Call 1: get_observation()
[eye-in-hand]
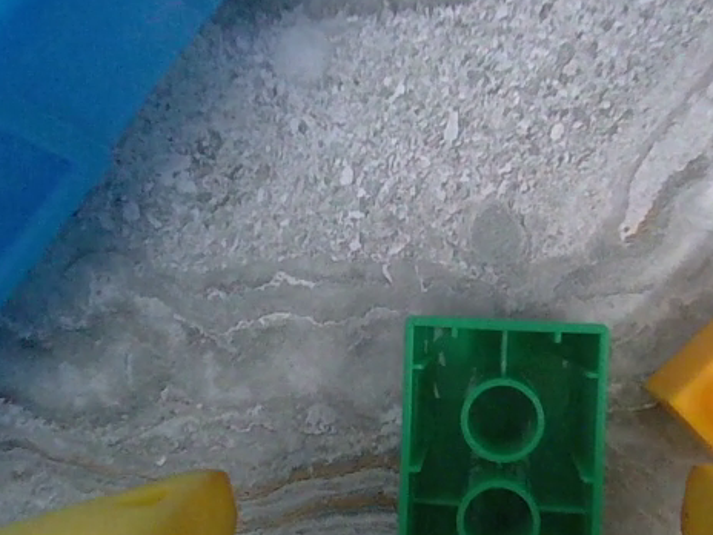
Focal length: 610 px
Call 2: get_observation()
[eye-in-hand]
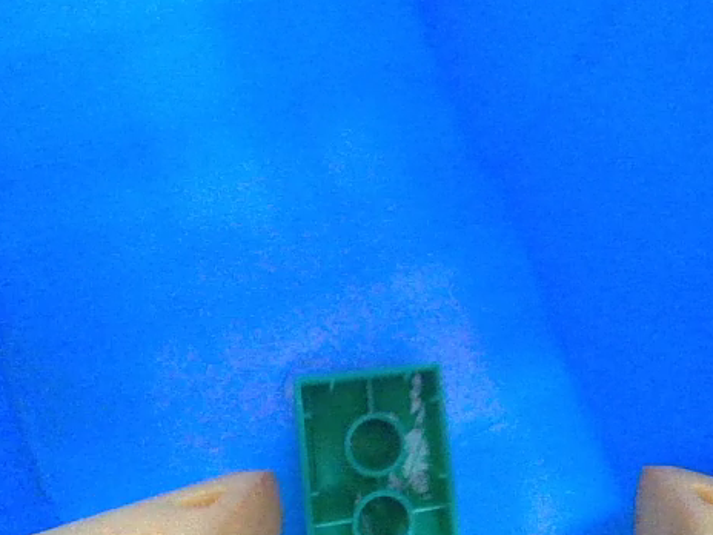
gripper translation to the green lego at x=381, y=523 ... 1 inch to the left, 1 inch down, 1 inch forward
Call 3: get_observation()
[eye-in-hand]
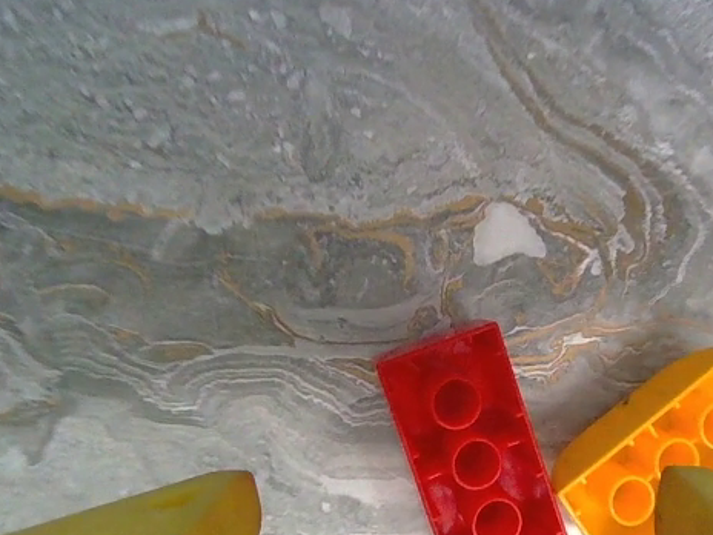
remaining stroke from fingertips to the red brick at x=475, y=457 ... 2 inches
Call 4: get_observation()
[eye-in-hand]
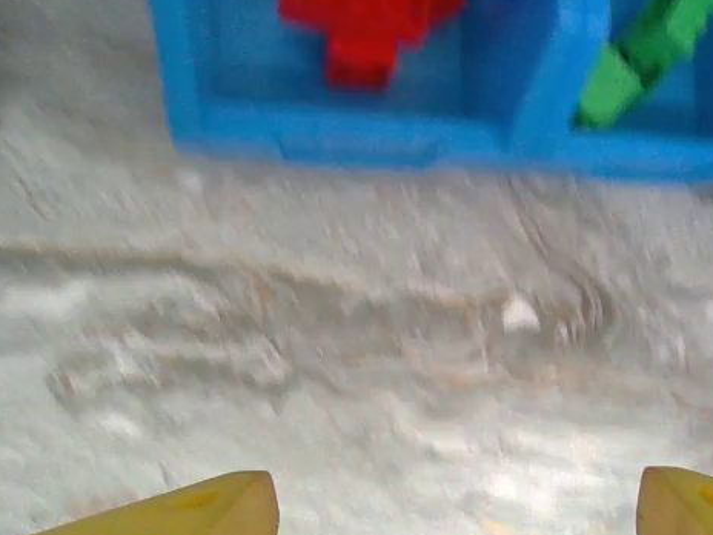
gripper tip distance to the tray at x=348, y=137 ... 8 inches
